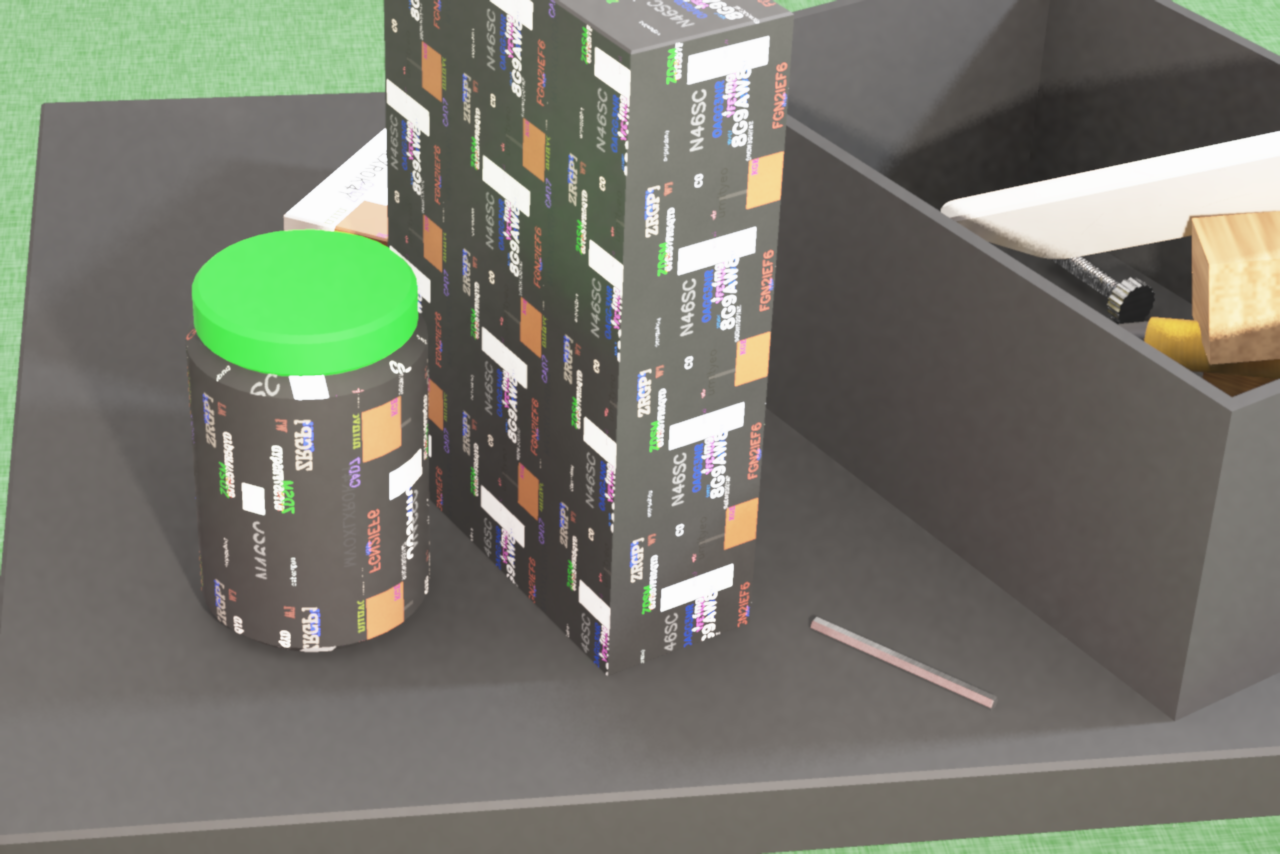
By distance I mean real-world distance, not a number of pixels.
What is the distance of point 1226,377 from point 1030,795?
19.9 cm

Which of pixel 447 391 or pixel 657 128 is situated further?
pixel 447 391

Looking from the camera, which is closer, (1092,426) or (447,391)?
(1092,426)

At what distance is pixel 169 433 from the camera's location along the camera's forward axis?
3.270ft

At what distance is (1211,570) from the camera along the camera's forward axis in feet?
2.774

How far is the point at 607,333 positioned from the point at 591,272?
0.063 feet

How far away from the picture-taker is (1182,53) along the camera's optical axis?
3.484ft

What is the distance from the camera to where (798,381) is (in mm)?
1003

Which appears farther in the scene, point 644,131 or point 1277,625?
point 1277,625

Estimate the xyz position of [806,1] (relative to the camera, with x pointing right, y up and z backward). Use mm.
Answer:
(183, 467, -2946)

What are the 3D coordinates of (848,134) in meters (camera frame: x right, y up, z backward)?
(0.084, 0.118, -1.087)

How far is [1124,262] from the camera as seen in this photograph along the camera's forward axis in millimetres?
1126

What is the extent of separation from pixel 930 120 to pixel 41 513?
0.401 m

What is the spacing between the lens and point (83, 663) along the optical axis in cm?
88.0

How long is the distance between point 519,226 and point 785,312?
0.577 feet

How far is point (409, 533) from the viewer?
2.888ft

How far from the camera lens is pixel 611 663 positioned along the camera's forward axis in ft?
2.892

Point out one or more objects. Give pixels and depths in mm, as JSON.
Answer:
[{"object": "bolt", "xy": [1120, 296], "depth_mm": 1072}, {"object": "jar", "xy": [310, 438], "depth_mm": 837}]
